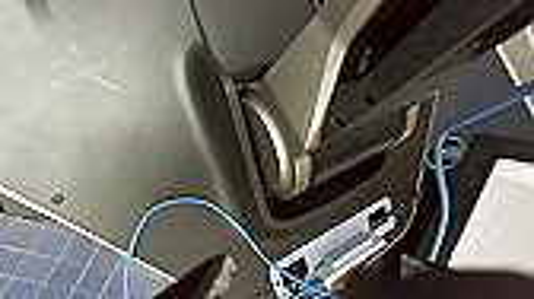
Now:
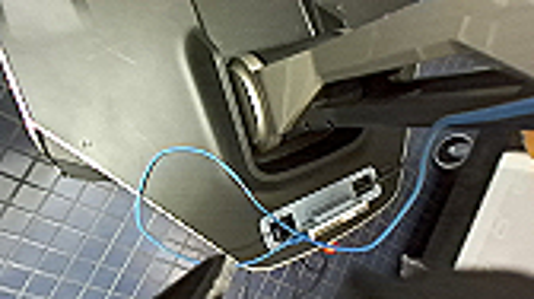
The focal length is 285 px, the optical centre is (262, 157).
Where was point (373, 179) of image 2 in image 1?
[389, 211]
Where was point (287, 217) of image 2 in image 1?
[299, 262]
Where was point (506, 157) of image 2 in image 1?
[500, 165]
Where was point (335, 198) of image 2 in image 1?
[350, 235]
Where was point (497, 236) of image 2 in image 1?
[487, 246]
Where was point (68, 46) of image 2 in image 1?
[25, 69]
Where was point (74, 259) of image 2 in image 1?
[44, 287]
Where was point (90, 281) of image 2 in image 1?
out of view
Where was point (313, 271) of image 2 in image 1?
hidden
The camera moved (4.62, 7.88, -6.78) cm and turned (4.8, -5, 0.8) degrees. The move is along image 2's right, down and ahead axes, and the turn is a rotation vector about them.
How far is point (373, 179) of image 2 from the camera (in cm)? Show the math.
In image 1: (389, 211)
Lens distortion: small
Without the rotation = (389, 211) rotated by (-4.8, 5, -0.8) degrees = (424, 237)
Shift in y = 237 - 179 = 58 px
Pixels from centre = 237 - 157 = 80 px
Depth = (focal length * move down - pixels from centre * move ahead) / shift = (285 * 7.88 - 80 * (-6.78)) / 58 = (2245.8 - (-542.4)) / 58 = 2788.2 / 58 = 48.1 cm
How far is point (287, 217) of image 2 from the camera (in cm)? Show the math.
In image 1: (299, 262)
Lens distortion: small
Without the rotation = (299, 262) rotated by (-4.8, 5, -0.8) degrees = (328, 291)
Shift in y = 291 - 217 = 74 px
Pixels from centre = 291 - 157 = 134 px
Depth = (focal length * move down - pixels from centre * move ahead) / shift = (285 * 7.88 - 134 * (-6.78)) / 74 = (2245.8 - (-908.52)) / 74 = 3154.32 / 74 = 42.6 cm
